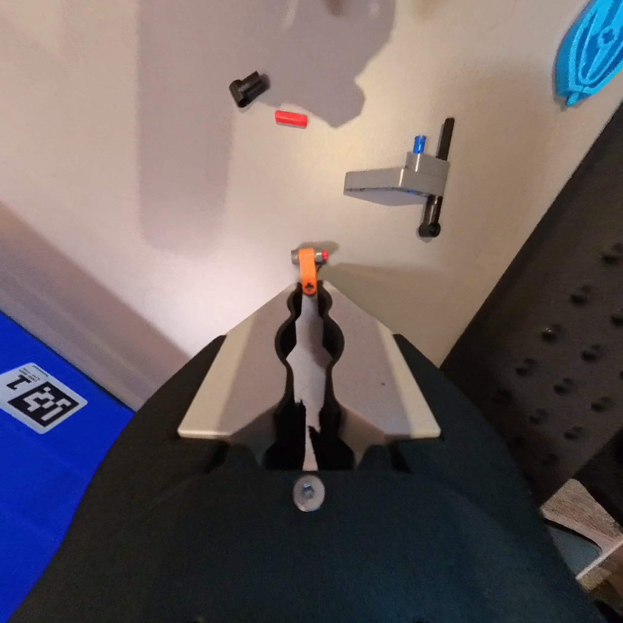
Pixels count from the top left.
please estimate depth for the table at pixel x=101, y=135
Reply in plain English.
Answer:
The estimated depth of the table at pixel x=101, y=135 from the camera is 138 mm.
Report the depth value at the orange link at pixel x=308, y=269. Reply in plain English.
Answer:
The orange link at pixel x=308, y=269 lies at roughly 135 mm from the camera.
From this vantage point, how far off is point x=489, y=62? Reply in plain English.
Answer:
Relative to the camera, point x=489, y=62 sits at a depth of 121 mm.
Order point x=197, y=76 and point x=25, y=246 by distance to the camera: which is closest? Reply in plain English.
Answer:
Looking at point x=197, y=76 and point x=25, y=246, what sits nearer the lens is point x=197, y=76.
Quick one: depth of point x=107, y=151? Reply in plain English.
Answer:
From where the picture was taken, point x=107, y=151 is about 140 mm away.
